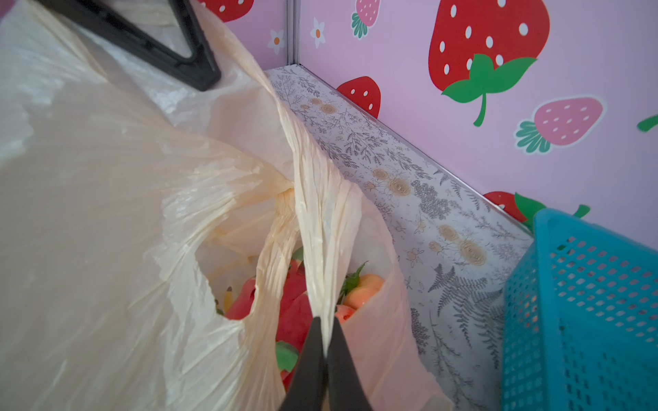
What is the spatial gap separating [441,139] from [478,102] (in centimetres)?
9.0

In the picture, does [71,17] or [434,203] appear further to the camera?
[434,203]

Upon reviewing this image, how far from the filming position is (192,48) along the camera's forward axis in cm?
12.0

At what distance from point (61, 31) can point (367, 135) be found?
1.515 feet

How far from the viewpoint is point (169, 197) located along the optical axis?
139 mm

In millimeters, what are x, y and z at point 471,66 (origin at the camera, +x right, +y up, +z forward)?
(249, 214, 393)

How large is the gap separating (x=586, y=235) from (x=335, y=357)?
352 mm

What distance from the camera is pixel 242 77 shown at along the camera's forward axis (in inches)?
5.36

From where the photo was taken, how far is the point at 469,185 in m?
0.470

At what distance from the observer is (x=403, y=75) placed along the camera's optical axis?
1.599 feet

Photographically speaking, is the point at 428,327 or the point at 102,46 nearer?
the point at 102,46

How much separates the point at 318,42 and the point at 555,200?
2.052ft

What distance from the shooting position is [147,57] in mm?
113

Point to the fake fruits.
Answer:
(299, 302)

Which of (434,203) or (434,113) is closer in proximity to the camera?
(434,203)

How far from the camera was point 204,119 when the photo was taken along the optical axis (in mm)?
131

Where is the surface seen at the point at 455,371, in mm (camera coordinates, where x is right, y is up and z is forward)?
(142, -176, 251)

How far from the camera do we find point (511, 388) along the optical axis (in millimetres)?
222
